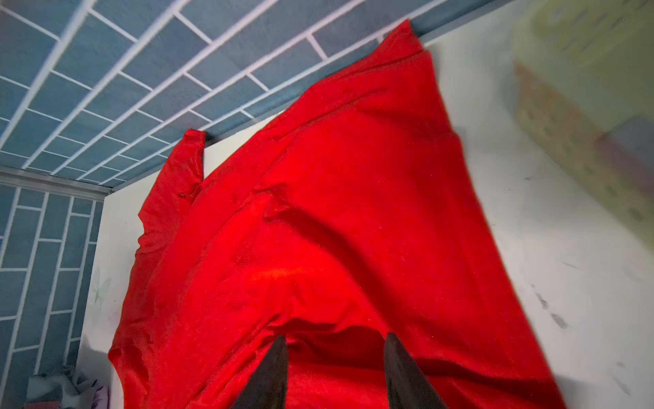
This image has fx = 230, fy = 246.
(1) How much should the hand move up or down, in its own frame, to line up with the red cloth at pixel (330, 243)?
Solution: 4.4cm down
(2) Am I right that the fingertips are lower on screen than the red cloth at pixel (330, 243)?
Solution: Yes
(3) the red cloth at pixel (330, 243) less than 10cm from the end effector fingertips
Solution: No
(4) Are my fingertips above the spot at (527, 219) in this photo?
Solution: No
